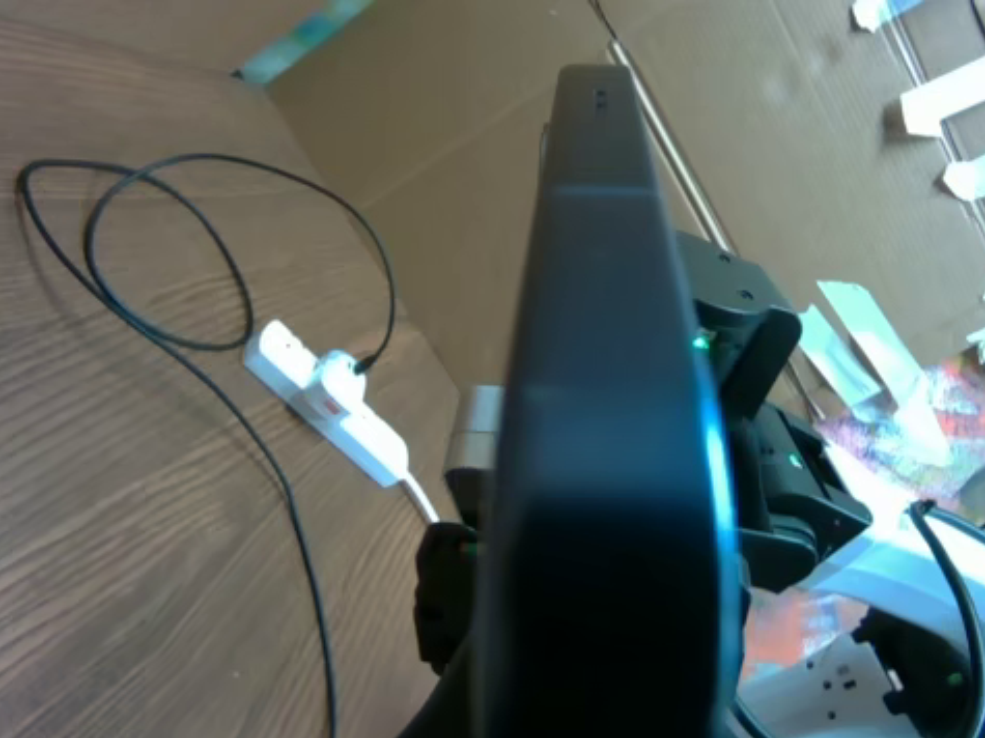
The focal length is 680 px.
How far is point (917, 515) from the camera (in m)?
0.333
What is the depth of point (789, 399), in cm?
97.1
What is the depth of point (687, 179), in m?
0.900
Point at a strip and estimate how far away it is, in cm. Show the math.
Location: (826, 351)
Edges: (800, 317), (865, 398)
Size in pixels = √((865 - 800)² + (398 - 317)²) = 104 px
Actual size ≈ 15.4 cm
Distance from the camera = focal length × actual size / size in pixels = 680 × 15.4 / 104 = 100.7 cm
